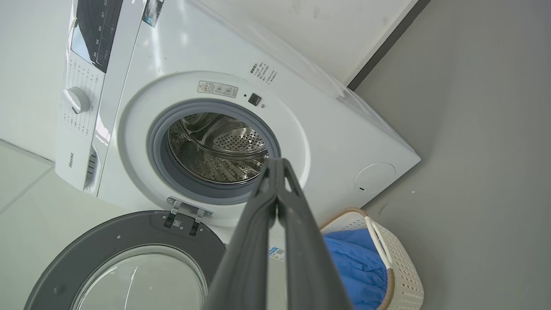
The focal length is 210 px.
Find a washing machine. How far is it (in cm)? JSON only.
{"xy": [196, 99], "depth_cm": 46.3}
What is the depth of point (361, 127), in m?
0.488
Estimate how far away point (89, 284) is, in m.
0.457
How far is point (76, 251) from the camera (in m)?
0.471
